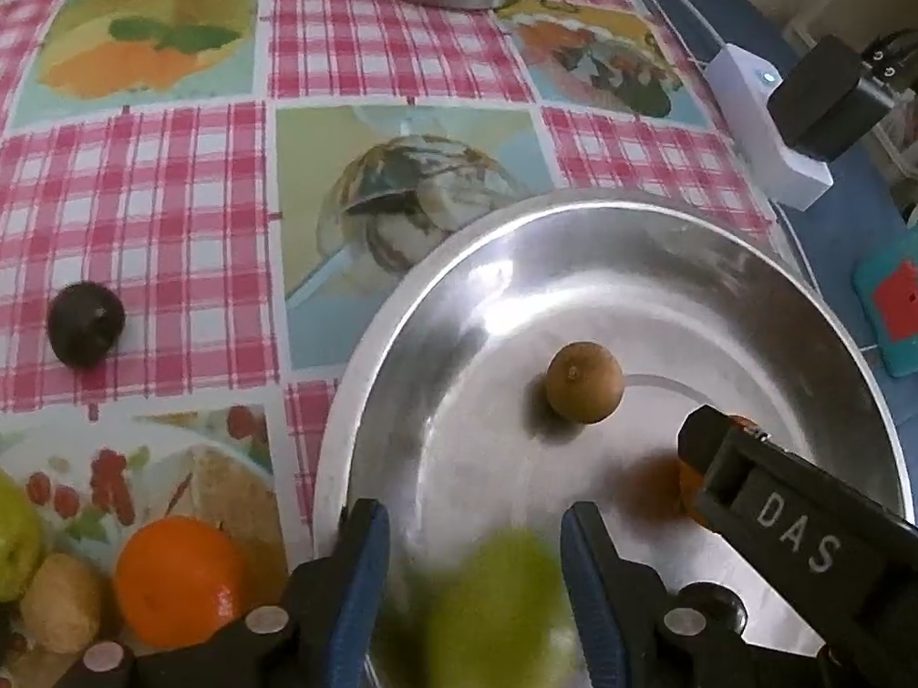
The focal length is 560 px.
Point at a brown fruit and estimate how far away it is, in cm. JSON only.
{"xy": [583, 377], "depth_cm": 17.1}
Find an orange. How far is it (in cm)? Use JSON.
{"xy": [178, 575], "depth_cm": 10.9}
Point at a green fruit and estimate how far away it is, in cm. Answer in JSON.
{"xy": [502, 632], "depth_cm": 10.9}
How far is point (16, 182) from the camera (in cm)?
15.8
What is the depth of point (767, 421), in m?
0.213
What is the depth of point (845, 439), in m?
0.205
